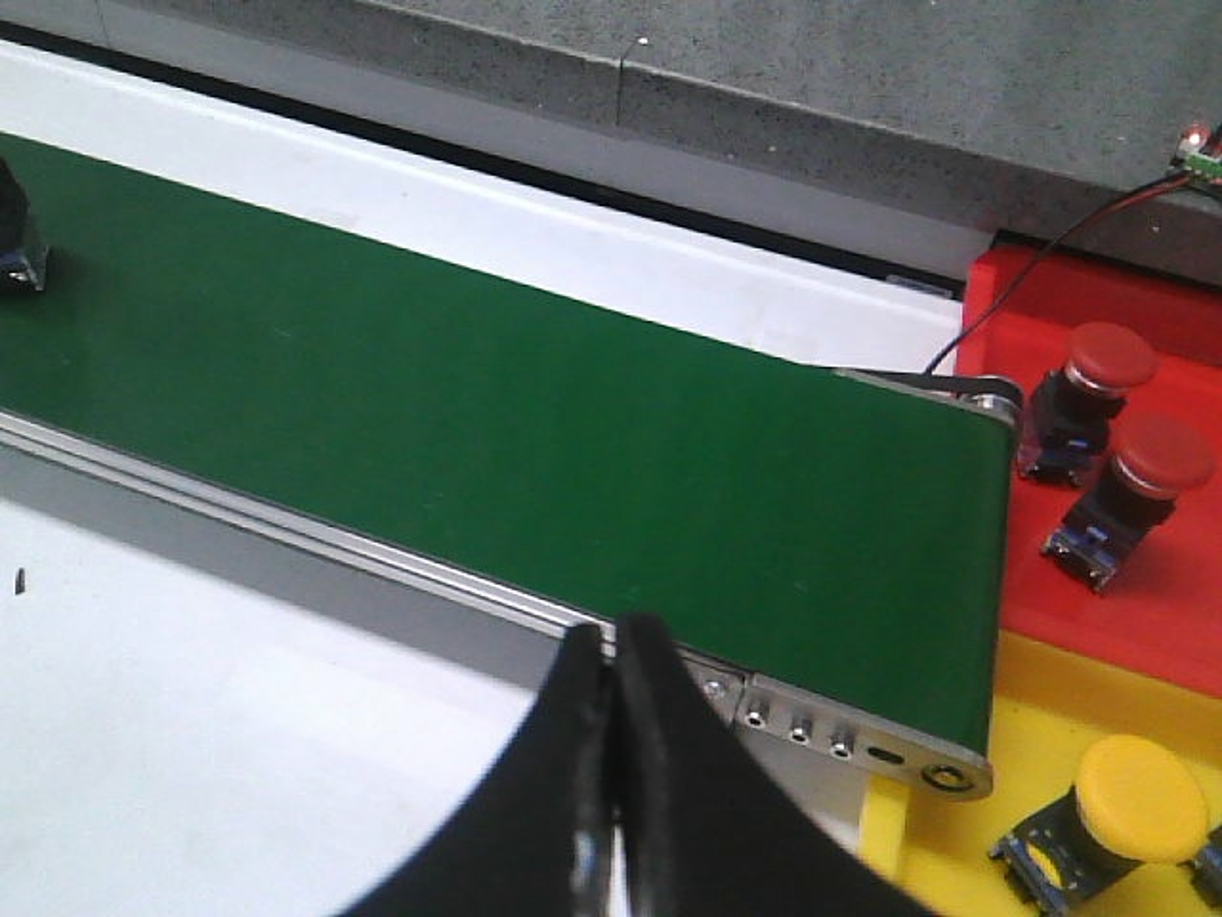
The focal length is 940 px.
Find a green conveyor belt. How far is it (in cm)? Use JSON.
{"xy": [600, 459], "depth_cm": 36.1}
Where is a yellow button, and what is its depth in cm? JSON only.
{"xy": [1142, 807], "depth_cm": 27.7}
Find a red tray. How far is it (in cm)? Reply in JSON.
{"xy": [1156, 621], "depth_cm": 40.7}
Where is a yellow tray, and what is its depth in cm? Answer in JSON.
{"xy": [1058, 702], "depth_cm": 37.5}
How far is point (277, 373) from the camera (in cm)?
37.9
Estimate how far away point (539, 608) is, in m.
0.32
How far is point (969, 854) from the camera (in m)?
0.34
